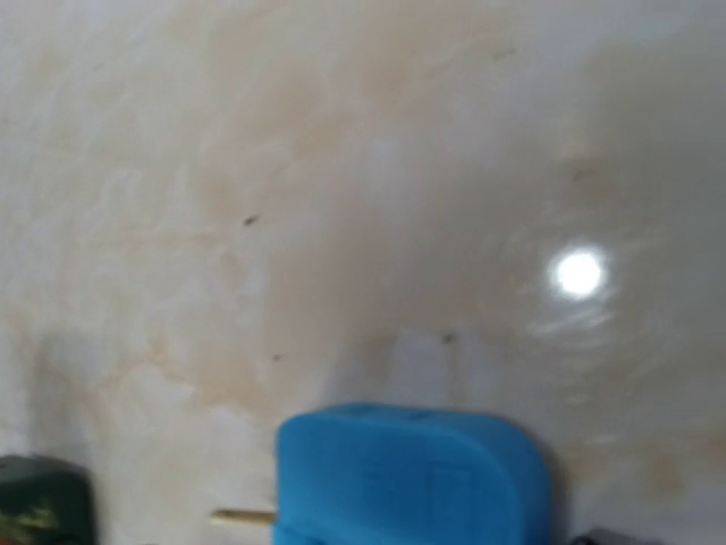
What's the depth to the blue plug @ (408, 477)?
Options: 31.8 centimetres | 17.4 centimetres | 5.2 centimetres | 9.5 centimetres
9.5 centimetres
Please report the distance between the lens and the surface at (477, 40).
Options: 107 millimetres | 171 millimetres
107 millimetres
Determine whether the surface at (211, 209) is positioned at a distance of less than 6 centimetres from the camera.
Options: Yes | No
No
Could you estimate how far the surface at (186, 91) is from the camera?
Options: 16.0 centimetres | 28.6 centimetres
16.0 centimetres
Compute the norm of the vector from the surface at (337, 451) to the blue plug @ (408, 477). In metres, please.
0.016 metres
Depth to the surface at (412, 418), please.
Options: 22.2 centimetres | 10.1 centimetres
10.1 centimetres
